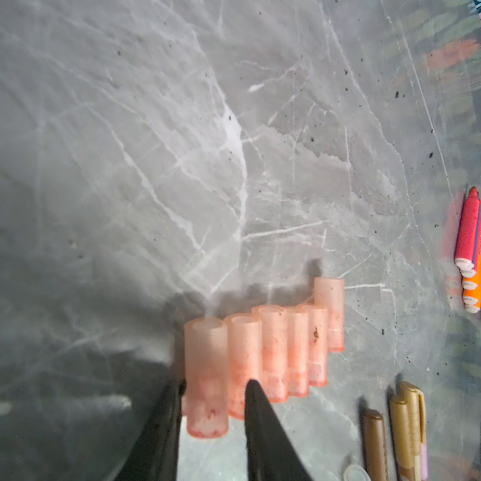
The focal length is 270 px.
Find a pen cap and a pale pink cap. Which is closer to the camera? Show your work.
Pen cap: pixel (399, 406), depth ≈ 20.5 cm
Pale pink cap: pixel (206, 366), depth ≈ 9.1 cm
Comparison: 9.1 < 20.5
Closer: pale pink cap
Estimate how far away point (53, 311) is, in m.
0.075
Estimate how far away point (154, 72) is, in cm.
9.3
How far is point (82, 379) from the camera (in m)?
0.079
